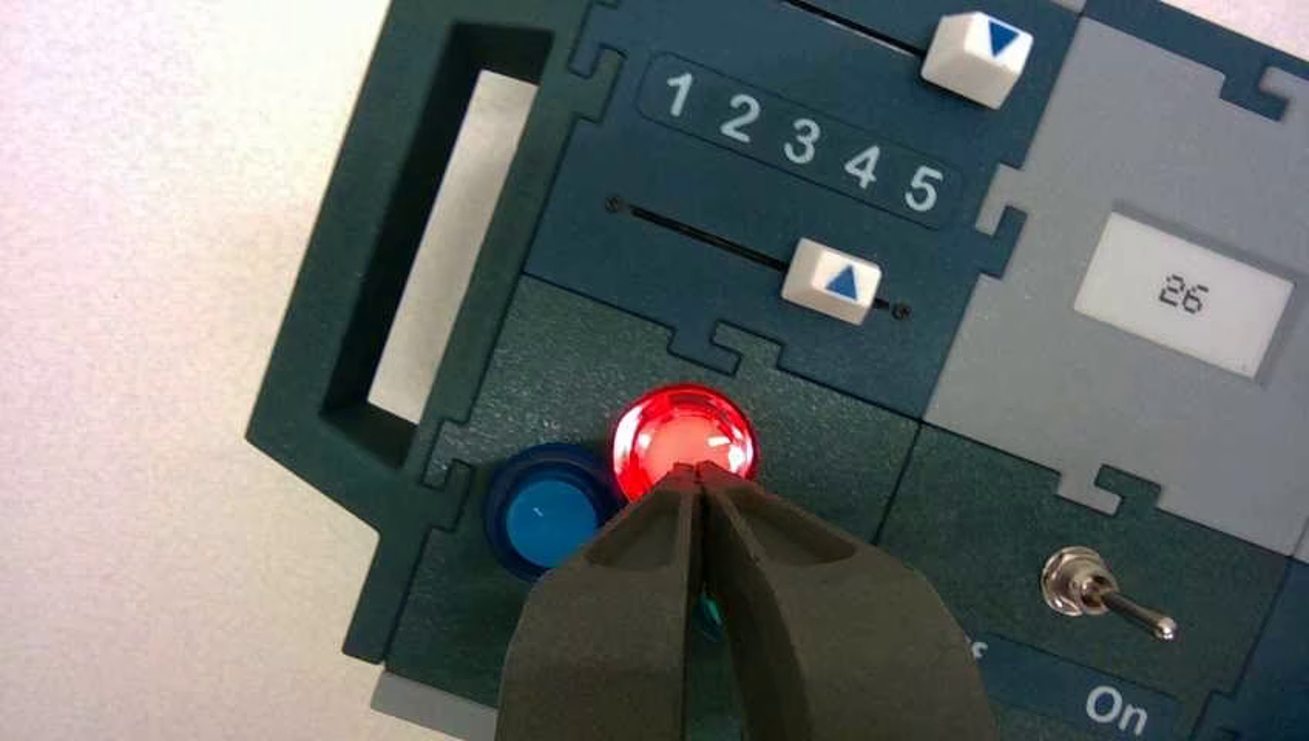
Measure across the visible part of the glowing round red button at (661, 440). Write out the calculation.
Physical span ≈ 3.2 cm
Edge pixels: (611, 450), (750, 424)
Apparent span = √((750 − 611)² + (450 − 424)²) = 141 px
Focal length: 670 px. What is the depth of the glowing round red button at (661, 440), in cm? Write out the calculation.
Distance from the camera = focal length × physical span ÷ apparent span = 670 × 3.2 ÷ 141 = 15.2 cm
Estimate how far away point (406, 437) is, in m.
0.16
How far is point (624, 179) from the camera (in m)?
0.15
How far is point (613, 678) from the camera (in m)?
0.07
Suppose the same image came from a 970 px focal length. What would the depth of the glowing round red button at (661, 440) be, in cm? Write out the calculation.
Distance from the camera = focal length × physical span ÷ apparent span = 970 × 3.2 ÷ 141 = 22.0 cm
